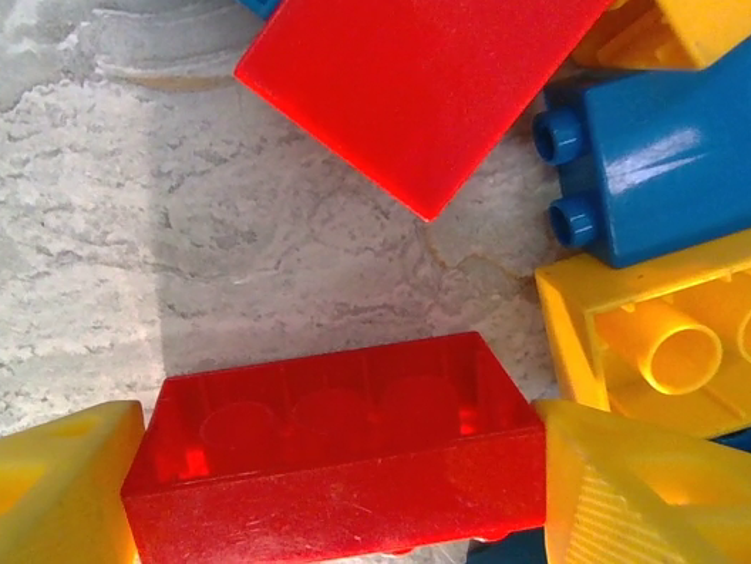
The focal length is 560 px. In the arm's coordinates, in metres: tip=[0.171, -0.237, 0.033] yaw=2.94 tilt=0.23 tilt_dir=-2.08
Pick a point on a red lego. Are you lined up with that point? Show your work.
Red lego: at (334, 457)
Where the gripper would land: (334, 433)
Offset right in the picture ≈ -0.001 m
Offset up in the picture ≈ 0.005 m, after correcting for the viewing angle (in raw pixels, the point is below the landing spot)
Picture right, in the arm's axes = (cos(yaw), sin(yaw)) = (cos(2.94), sin(2.94)) = (-0.980, 0.200)
Picture up, in the arm's axes = (-sin(yaw), cos(yaw)) = (-0.200, -0.980)
Move = offset right × picture right + offset up × picture up = -0.001 × (-0.980, 0.200) + 0.005 × (-0.200, -0.980) = (0.000, -0.005) m
Target = tip + move = (0.171, -0.237) + (0.000, -0.005) = (0.171, -0.242) m
Length of the move = √(0.000² + (-0.005)²) = 0.005 m
Lined up (within 0.02 m)? 0.005 < 0.02, so yes
